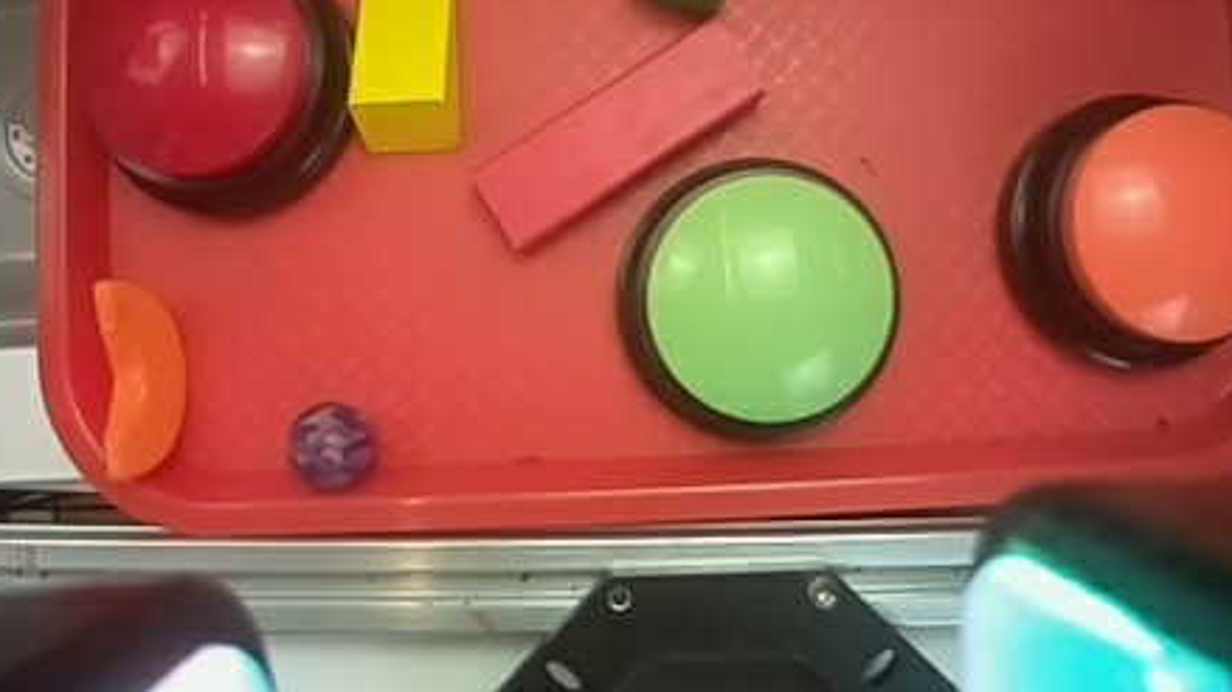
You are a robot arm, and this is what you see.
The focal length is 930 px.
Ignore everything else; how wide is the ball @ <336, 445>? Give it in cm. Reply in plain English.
The breadth of the ball @ <336, 445> is about 2.6 cm.
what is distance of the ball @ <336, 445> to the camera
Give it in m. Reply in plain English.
In this image, the depth of the ball @ <336, 445> is roughly 0.276 m.
